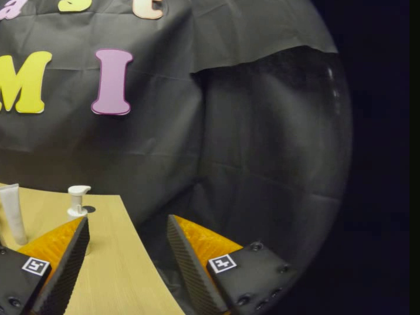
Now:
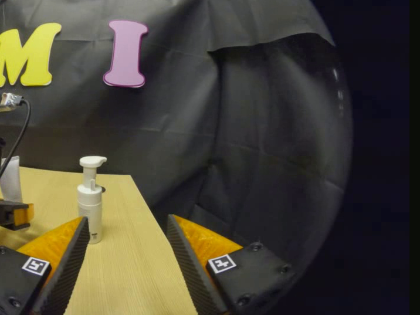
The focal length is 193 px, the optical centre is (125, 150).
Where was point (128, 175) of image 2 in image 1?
[117, 195]
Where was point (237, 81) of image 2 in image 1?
[220, 101]
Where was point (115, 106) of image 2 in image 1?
[103, 132]
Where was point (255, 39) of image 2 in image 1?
[237, 59]
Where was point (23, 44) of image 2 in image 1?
[17, 72]
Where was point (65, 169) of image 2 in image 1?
[59, 190]
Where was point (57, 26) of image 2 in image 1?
[48, 54]
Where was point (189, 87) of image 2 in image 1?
[174, 110]
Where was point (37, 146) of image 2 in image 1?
[32, 169]
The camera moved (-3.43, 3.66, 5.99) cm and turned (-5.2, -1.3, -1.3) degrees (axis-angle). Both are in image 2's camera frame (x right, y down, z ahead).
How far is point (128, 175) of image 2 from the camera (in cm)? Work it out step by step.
Same point in image 1: (117, 195)
Lens distortion: too large to triangulate
Depth by eye ≈ 86.5 cm
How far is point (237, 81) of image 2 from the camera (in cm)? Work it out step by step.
Same point in image 1: (220, 101)
Lens distortion: too large to triangulate
Depth by eye ≈ 68.2 cm
